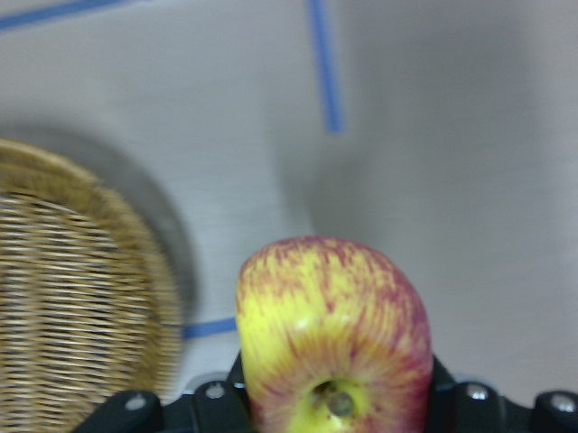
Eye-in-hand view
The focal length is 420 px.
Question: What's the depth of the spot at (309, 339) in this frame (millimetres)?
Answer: 103 mm

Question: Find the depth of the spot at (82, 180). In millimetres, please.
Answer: 265 mm

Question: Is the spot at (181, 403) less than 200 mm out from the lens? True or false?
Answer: True

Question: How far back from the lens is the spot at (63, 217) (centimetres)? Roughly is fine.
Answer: 28 cm

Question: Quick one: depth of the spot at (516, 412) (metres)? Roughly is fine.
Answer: 0.10 m

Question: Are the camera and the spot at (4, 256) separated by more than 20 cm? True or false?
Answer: True

